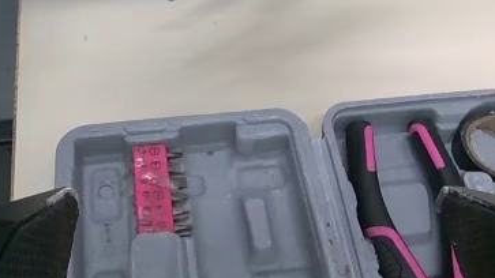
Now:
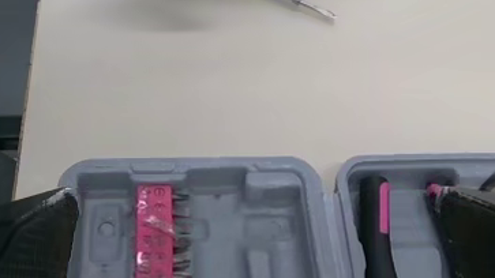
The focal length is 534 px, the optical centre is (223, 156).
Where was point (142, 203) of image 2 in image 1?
[139, 162]
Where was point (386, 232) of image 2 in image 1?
[374, 170]
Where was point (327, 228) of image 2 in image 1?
[318, 171]
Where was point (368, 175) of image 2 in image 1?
[352, 120]
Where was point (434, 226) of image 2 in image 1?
[419, 164]
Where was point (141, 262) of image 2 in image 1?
[142, 216]
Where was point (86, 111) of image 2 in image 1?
[76, 84]
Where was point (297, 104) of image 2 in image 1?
[280, 62]
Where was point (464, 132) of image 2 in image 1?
[441, 78]
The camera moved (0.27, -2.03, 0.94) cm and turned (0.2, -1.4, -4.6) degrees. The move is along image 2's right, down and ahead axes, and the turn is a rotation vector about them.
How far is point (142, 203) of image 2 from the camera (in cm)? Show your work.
Same point in image 1: (139, 162)
Lens distortion: small
Corrected for the turn = (139, 162) rotated by (-0.2, 1.4, 4.6) degrees = (152, 158)
Disparity in y = 158 - 203 = -45 px
Pixels from centre = 158 - 156 = 2 px
Depth = (focal length * move down - pixels from centre * move ahead) / disparity = (534 * (-2.03) - 2 * 0.94) / (-45) = (-1084.02 - 1.88) / (-45) = -1085.9 / (-45) = 24.1 cm
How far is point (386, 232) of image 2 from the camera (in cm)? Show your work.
Same point in image 1: (374, 170)
Lens distortion: small
Corrected for the turn = (374, 170) rotated by (-0.2, 1.4, 4.6) degrees = (386, 185)
Disparity in y = 185 - 232 = -47 px
Pixels from centre = 185 - 156 = 29 px
Depth = (focal length * move down - pixels from centre * move ahead) / disparity = (534 * (-2.03) - 29 * 0.94) / (-47) = (-1084.02 - 27.26) / (-47) = -1111.28 / (-47) = 23.6 cm
